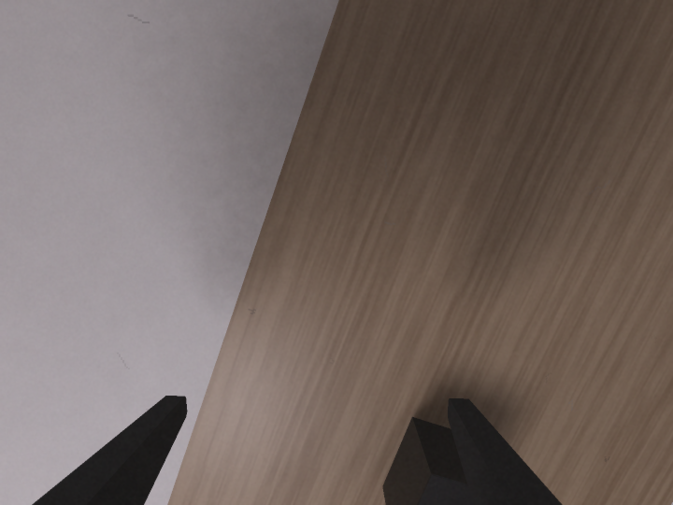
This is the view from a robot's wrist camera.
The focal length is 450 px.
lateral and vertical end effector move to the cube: Right 0.04 metres; down 0.03 metres.
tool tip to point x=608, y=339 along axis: 0.05 metres.
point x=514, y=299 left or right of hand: Right.
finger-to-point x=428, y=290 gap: 0.07 metres.
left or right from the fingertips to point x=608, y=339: Right.
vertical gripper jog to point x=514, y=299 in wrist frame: Up 0.02 metres.
